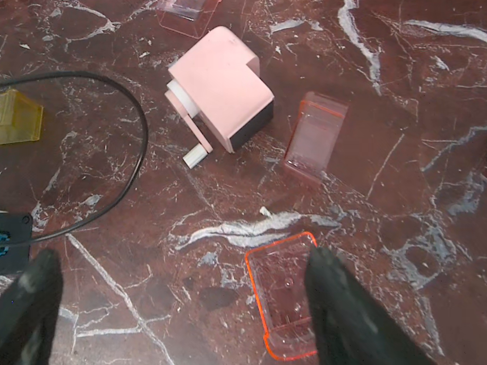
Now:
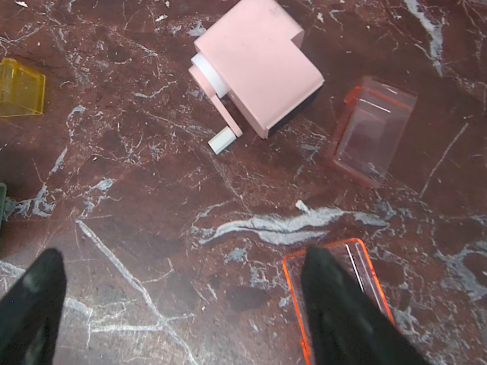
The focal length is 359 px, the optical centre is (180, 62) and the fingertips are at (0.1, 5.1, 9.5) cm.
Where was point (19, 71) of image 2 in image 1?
[20, 101]
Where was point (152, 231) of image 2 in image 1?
[134, 240]
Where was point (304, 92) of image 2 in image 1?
[256, 107]
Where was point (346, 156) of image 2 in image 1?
[302, 165]
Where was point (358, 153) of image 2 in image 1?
[311, 162]
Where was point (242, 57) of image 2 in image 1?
[207, 80]
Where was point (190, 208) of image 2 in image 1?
[167, 218]
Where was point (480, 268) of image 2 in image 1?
[421, 260]
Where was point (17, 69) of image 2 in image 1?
[18, 99]
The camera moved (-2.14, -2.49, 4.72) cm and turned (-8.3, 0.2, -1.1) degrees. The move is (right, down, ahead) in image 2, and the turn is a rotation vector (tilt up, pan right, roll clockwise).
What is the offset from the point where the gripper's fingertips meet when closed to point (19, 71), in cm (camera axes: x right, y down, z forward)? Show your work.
Match in image 1: (20, 101)
Lens distortion: small, but non-square pixels can throw off triangulation
Depth by eye ≈ 28.6 cm
Right of the camera = (x - centre x) * depth / focal length = (19 - 180) * 28.6 / 359 = -12.8 cm
Down from the camera = (y - centre y) * depth / focal length = (71 - 62) * 28.6 / 359 = 0.7 cm
From the fingertips = (right, down, depth) - fingertips = (-12.8, 0.7, 28.6) - (0.1, 5.1, 9.5) = (-12.9, -4.4, 19.1) cm
Would closing now pinch that exact spot? no
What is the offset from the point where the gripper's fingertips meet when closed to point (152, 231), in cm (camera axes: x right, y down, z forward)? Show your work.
Match in image 1: (134, 240)
Lens distortion: small
Without the rotation = (134, 240) rotated by (8.3, -0.2, 1.1) degrees = (133, 178)
Disparity in y = 178 - 231 = -53 px
Pixels from centre = 178 - 62 = 116 px
Depth = (focal length * move down - pixels from centre * move ahead) / disparity = (359 * (-2.49) - 116 * 4.72) / (-53) = (-893.91 - 547.52) / (-53) = -1441.43 / (-53) = 27.2 cm
Right of the camera ≈ -2.1 cm
Down from the camera ≈ 12.0 cm
From the fingertips = (right, down, depth) - fingertips = (-2.1, 12.0, 27.2) - (0.1, 5.1, 9.5) = (-2.2, 6.9, 17.7) cm
Would closing now pinch that exact spot? no
